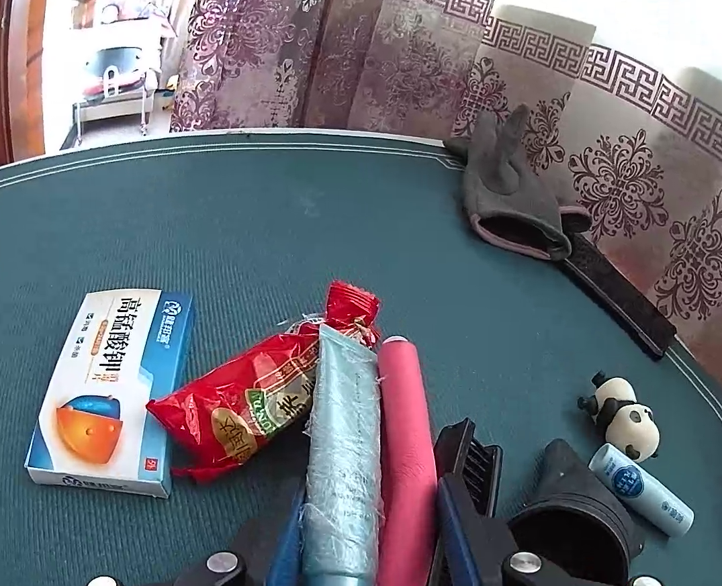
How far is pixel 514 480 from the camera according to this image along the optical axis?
0.156 m

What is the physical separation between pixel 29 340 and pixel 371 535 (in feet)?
0.580

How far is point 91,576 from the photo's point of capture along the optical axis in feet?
0.291

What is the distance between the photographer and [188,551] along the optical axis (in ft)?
0.350

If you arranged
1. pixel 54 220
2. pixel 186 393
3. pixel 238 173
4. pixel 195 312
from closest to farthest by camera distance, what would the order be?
pixel 186 393, pixel 195 312, pixel 54 220, pixel 238 173

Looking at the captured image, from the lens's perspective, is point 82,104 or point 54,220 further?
point 82,104

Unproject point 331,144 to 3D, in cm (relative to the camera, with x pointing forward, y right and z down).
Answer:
(39.3, -3.0, -14.9)

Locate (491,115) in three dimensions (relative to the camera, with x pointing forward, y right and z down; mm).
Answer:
(423, 143, -208)

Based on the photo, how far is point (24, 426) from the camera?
11.9 centimetres

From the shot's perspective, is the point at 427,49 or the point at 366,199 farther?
the point at 427,49

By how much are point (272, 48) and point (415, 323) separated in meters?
0.352

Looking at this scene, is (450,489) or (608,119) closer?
(450,489)

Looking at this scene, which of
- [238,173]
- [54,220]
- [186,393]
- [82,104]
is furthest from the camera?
[82,104]

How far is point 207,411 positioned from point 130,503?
4.5 centimetres

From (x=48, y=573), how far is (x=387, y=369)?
14.6 centimetres

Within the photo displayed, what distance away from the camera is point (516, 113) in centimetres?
33.1

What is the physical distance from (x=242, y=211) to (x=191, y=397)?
16.6 cm

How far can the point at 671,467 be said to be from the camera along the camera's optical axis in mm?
181

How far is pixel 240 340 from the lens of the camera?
0.181 m

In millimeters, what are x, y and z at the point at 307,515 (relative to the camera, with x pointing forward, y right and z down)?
(96, -15, 57)

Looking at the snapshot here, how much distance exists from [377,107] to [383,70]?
0.155 ft

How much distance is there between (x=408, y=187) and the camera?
0.354m

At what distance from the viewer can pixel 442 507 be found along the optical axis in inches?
3.89
